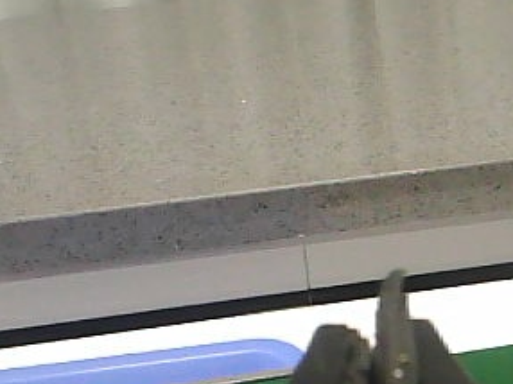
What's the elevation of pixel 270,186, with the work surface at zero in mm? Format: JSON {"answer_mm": 0}
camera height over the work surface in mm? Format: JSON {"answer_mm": 240}
